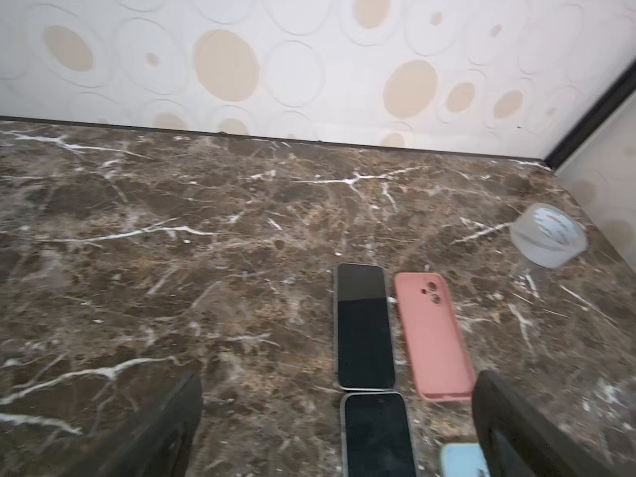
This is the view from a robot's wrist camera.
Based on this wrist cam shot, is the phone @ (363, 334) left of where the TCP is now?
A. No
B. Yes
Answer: A.
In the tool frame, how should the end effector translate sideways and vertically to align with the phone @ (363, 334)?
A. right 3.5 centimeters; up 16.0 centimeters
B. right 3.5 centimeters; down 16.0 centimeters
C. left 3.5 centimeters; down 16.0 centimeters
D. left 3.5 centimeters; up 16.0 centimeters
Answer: B.
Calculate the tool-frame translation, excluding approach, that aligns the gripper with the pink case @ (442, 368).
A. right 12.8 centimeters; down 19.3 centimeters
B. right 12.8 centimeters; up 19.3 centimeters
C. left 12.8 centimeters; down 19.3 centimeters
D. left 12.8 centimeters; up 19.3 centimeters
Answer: A.
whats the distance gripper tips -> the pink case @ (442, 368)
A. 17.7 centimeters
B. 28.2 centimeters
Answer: B.
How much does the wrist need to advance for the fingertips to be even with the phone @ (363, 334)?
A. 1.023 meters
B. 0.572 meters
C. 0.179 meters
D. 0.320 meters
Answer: C.
